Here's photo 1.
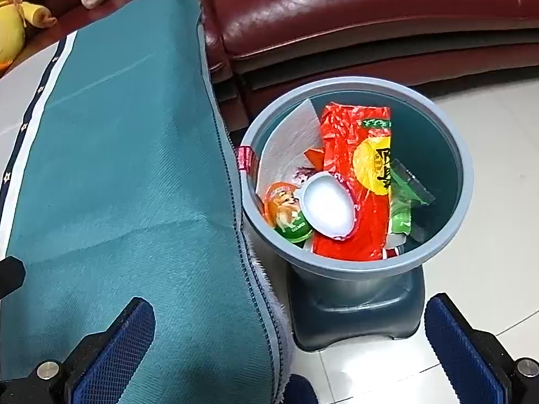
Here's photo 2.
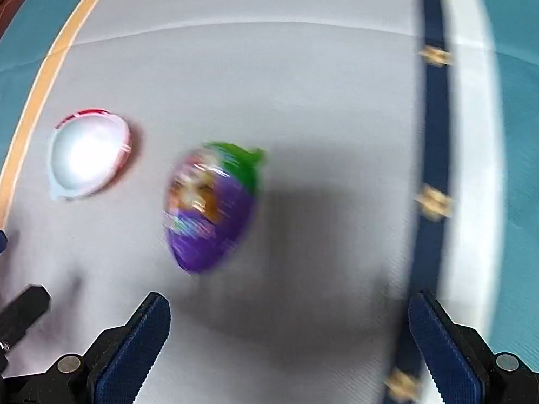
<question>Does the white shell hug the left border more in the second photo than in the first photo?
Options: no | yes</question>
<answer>yes</answer>
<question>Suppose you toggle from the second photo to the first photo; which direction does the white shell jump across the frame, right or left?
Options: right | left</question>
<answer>right</answer>
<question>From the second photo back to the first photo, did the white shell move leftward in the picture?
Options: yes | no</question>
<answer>no</answer>
